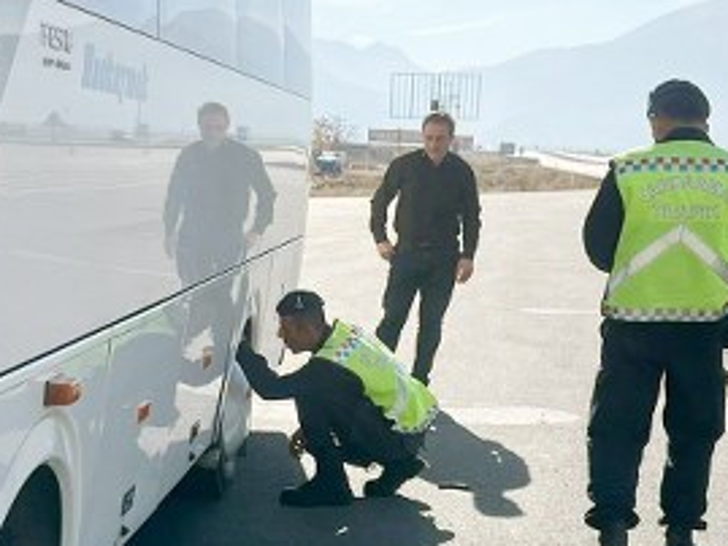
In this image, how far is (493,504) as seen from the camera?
7832mm

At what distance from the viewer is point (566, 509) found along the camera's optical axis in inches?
305

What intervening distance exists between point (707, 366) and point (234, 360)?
2.35 metres

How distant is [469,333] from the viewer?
1464 cm

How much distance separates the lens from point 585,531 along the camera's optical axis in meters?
7.30

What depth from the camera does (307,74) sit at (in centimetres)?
1040

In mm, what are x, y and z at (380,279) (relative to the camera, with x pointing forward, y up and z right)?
(19217, -91, 194)

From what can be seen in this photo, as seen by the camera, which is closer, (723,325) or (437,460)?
(723,325)

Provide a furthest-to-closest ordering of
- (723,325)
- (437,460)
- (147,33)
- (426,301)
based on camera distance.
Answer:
(426,301)
(437,460)
(723,325)
(147,33)

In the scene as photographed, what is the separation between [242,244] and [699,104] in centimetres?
226

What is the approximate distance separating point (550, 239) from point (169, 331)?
994 inches

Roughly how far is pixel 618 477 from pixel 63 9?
334 cm

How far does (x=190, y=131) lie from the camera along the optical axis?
584 cm

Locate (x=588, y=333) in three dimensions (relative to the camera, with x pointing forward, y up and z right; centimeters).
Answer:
(1490, -59, 214)

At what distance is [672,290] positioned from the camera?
20.9 feet

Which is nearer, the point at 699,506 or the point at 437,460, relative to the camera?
the point at 699,506

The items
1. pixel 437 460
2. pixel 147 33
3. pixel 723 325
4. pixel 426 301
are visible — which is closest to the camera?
pixel 147 33

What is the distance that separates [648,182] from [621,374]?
31.4 inches

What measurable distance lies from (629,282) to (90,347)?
2.80m

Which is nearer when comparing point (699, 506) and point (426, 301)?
point (699, 506)

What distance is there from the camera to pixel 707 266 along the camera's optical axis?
6.34 meters

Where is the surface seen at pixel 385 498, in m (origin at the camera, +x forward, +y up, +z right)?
(7.92, -1.16, 0.11)

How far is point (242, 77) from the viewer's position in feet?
23.5
